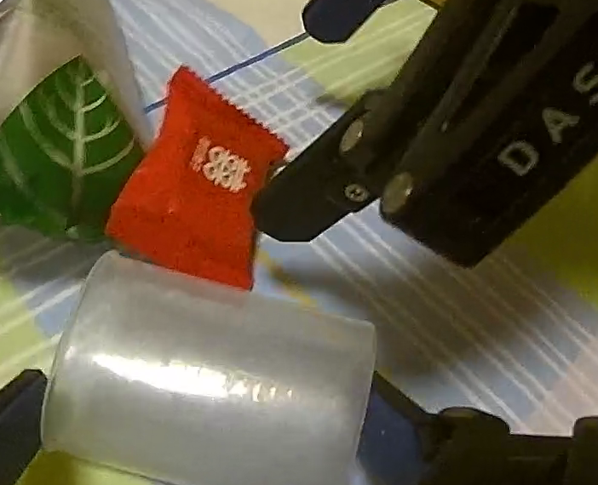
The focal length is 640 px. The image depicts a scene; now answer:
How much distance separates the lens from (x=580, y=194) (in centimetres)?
23.7

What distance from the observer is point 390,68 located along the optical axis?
0.27 metres

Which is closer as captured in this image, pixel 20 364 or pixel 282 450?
pixel 282 450

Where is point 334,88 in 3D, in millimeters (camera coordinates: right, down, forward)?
(15, -63, 257)

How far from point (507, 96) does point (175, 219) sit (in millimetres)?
114

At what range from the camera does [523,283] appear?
0.21m

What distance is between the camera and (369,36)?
284 millimetres

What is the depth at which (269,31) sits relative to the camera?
277 millimetres

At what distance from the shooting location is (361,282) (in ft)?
0.66

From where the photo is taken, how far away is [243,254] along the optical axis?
0.19 m

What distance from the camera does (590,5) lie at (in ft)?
0.24

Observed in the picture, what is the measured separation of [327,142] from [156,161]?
2.66 inches

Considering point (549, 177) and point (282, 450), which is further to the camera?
point (282, 450)

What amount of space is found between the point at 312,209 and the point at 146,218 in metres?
0.05

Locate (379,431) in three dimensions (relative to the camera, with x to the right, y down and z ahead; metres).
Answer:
(0.018, 0.040, 0.129)

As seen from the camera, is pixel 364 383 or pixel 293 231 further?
pixel 293 231

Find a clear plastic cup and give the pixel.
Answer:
(205, 409)

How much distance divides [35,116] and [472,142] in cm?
13.3
